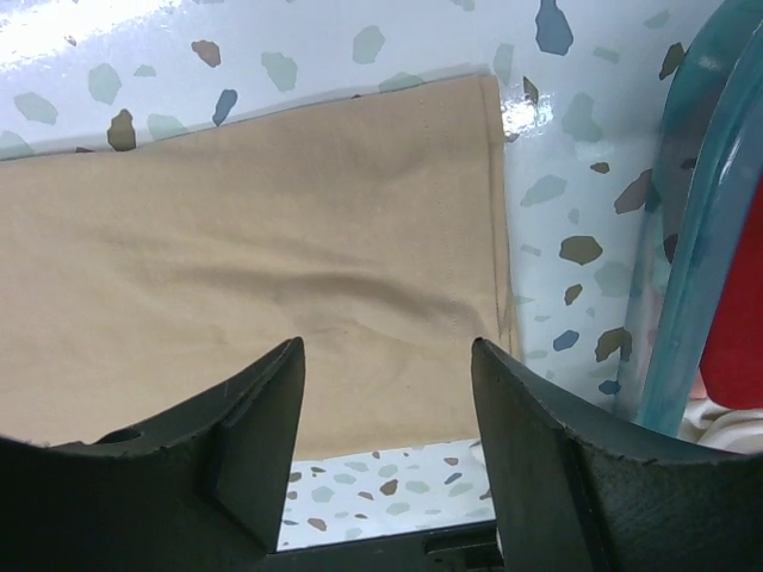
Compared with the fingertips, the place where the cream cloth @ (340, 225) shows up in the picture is higher.
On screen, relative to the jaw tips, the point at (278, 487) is lower.
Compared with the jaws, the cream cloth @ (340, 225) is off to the left.
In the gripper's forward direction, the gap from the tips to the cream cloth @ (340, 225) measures 8.3 cm.
